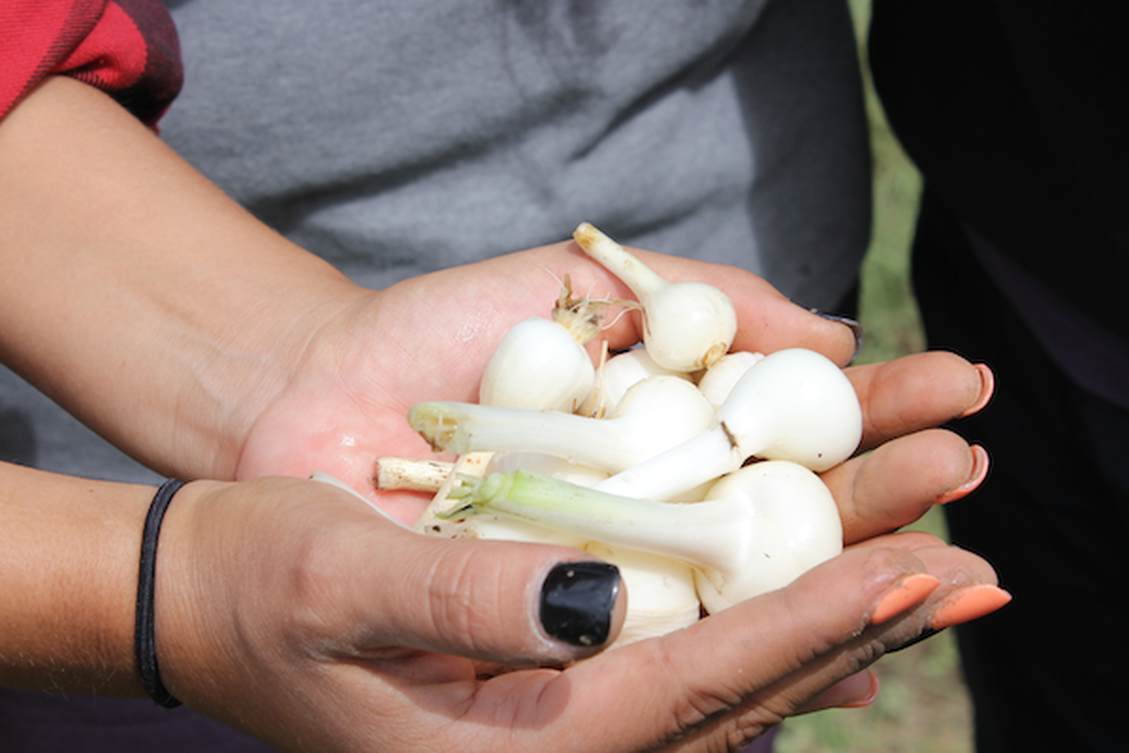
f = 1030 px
Prompt: From where this photo was taken, how far away is the black bracelet seen at [149, 599]?
(a) 9.4 inches
(b) 5.3 inches
Response: (a)

Prompt: From where this photo was taken, how far away is pixel [800, 409]?
(a) 5.4 inches
(b) 10.5 inches
Response: (b)

Prompt: From where this photo was taken, how far away is pixel [939, 132]?
(a) 20.1 inches
(b) 13.4 inches
(c) 5.9 inches
(d) 8.9 inches
Response: (b)

Prompt: From where this photo was taken, how far away is pixel [507, 49]?
(a) 2.1 inches
(b) 3.9 inches
(c) 7.1 inches
(d) 12.9 inches
Response: (d)

Prompt: From where this photo was taken, how far away is pixel [399, 556]?
(a) 17.3 inches
(b) 8.3 inches
Response: (b)

Prompt: Find the real distance, not the image one, between the black bracelet seen at [149, 599] and pixel [507, 49].
(a) 7.7 inches
(b) 4.5 inches
(c) 13.0 inches
(d) 22.1 inches
Response: (a)

